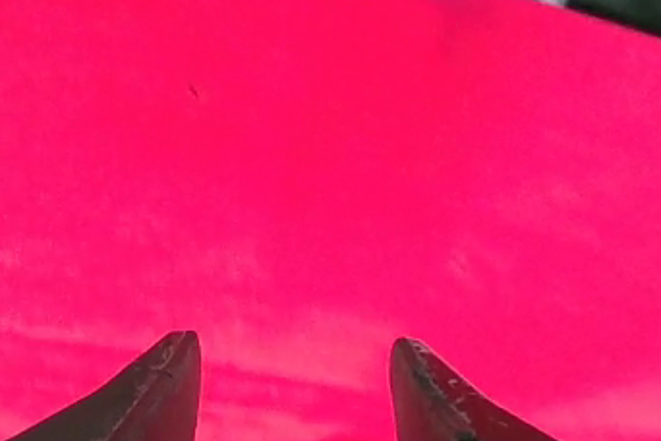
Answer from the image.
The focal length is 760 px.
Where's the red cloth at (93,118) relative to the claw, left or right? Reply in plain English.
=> Left, judging by the image.
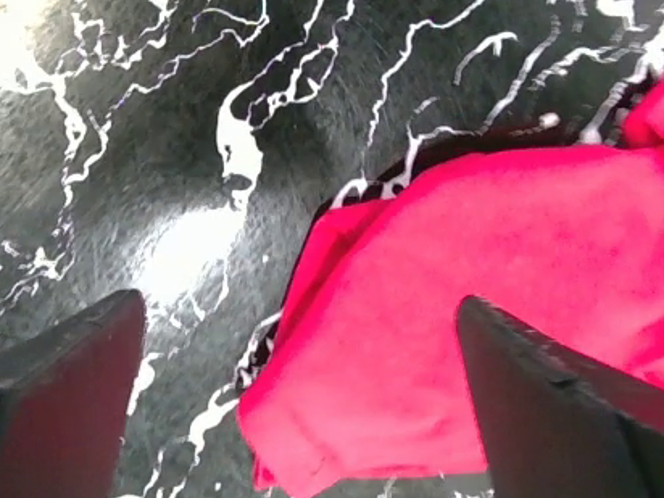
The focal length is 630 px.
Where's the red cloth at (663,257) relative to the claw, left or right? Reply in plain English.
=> Right, judging by the image.
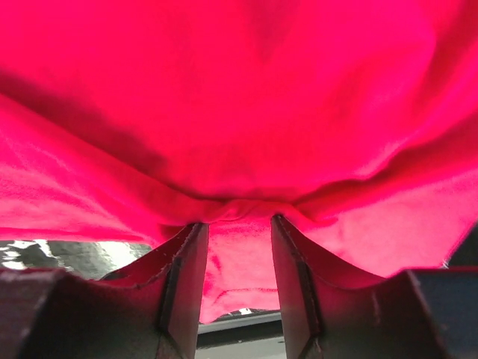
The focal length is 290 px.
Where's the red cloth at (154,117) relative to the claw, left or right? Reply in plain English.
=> Left, judging by the image.
